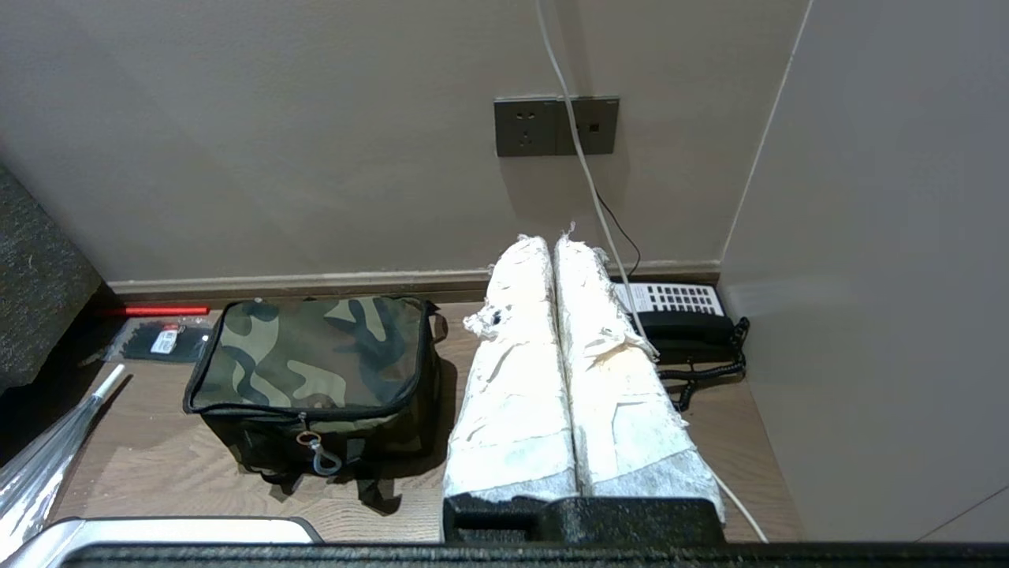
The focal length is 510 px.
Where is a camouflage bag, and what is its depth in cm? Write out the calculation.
Position in the image: (310, 358)
Endpoints: (295, 477), (337, 300)
Size in the image = sqrt((337 - 295)**2 + (477 - 300)**2) = 182 px
True size ~ 27.2 cm
Distance from the camera = focal length * true size / size in the image = 510 * 27.2 / 182 = 76.2 cm
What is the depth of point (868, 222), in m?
0.54
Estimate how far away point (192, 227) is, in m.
0.88
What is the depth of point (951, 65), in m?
0.43
